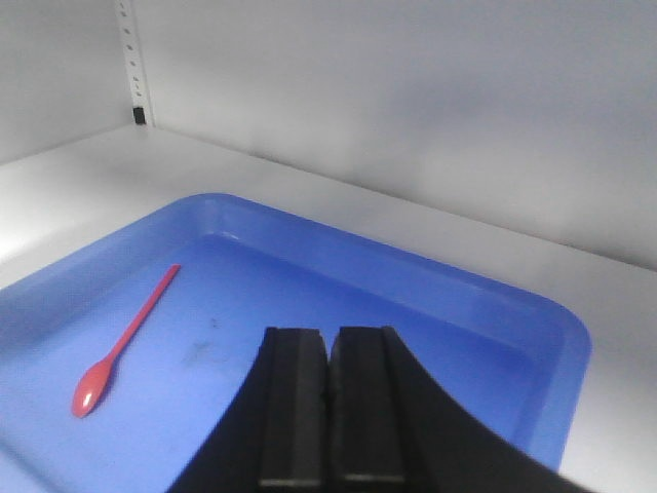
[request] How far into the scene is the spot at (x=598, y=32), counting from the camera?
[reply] 0.366m
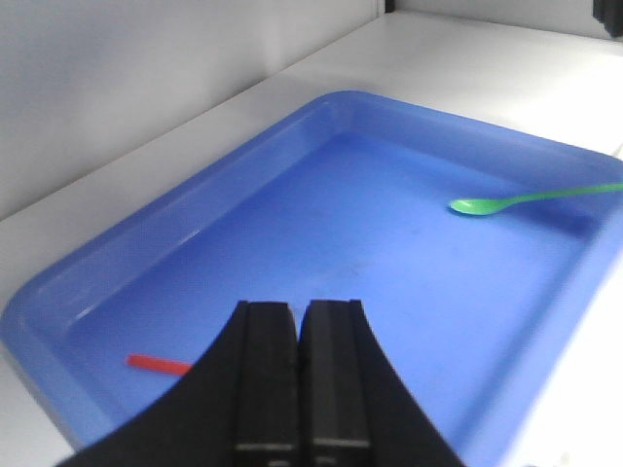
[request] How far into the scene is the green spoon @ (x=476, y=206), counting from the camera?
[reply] 0.324m
